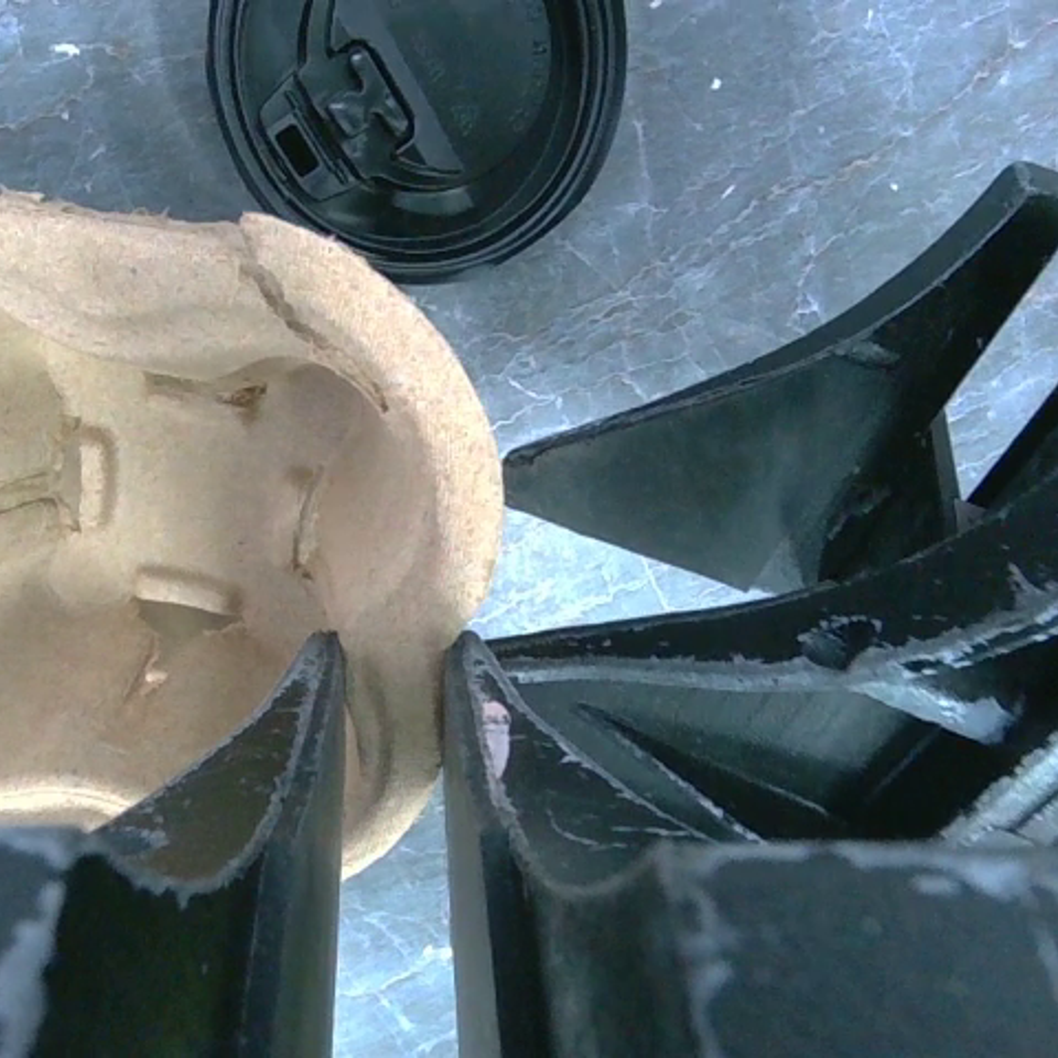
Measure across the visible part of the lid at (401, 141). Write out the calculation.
Physical size ≈ 8.7 cm
Endpoints: (228, 141), (609, 141)
Apparent size = 609 - 228 = 381 px
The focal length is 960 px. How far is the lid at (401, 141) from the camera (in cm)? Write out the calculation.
Distance = focal length · physical size / apparent size = 960 · 8.7 / 381 = 21.9 cm
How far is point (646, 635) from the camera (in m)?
0.144
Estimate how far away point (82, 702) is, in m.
0.160
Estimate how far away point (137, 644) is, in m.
0.169
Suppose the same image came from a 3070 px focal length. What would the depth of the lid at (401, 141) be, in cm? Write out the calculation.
Distance = focal length · physical size / apparent size = 3070 · 8.7 / 381 = 70.1 cm
